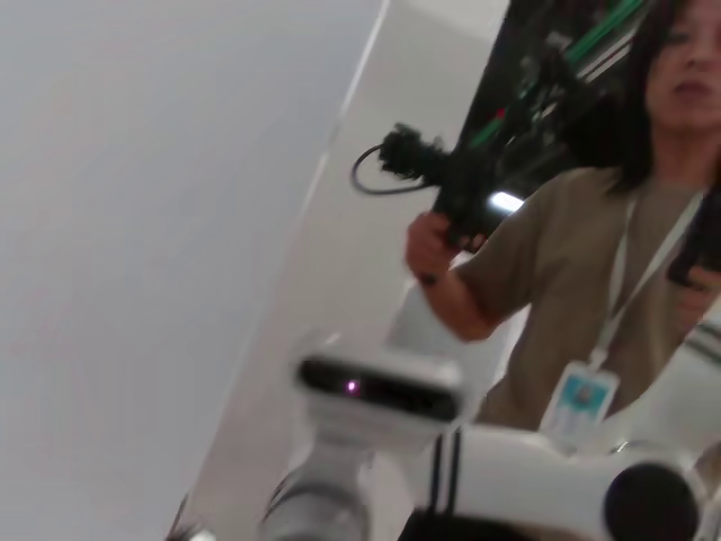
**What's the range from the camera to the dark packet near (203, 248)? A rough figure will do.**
no dark packet in view

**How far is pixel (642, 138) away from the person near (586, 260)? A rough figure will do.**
19 centimeters

